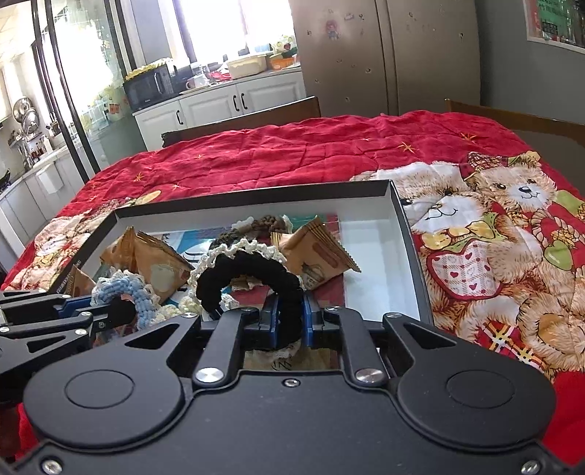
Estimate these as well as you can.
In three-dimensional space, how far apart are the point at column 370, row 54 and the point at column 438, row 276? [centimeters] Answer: Straight line: 121.6 cm.
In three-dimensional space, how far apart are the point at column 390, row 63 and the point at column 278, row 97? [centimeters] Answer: Straight line: 75.4 cm.
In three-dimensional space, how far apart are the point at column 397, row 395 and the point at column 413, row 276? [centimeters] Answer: Straight line: 11.4 cm.
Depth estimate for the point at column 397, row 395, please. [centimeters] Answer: Roughly 4.7 cm.
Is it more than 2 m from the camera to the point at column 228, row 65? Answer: no
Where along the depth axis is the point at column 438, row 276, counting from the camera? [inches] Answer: About 6.9 in from the camera.
